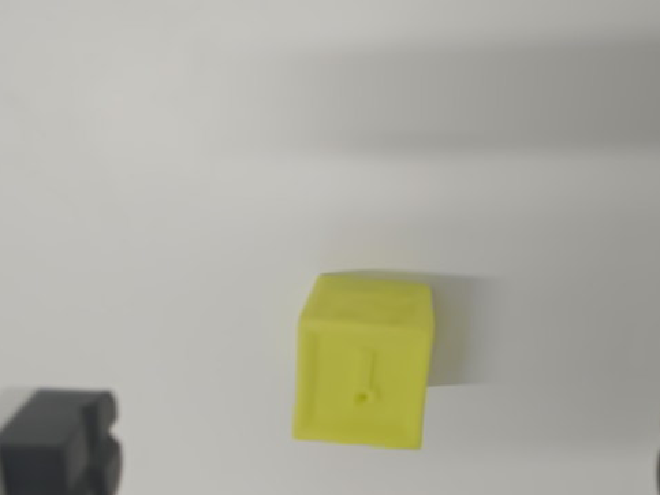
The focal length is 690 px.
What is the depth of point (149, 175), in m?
0.31
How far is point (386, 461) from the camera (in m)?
0.35
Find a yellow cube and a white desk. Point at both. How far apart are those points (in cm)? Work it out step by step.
Yellow cube: pixel (362, 363), depth ≈ 27.9 cm
White desk: pixel (153, 105), depth ≈ 30.4 cm
Gap in the image plane ≈ 14.2 cm
Depth gap = 30.4 − 27.9 = 2.5 cm
Total distance = √(gap in the image plane² + depth gap²) = √(14.2² + 2.5²) = 14.4 cm
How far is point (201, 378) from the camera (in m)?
0.34
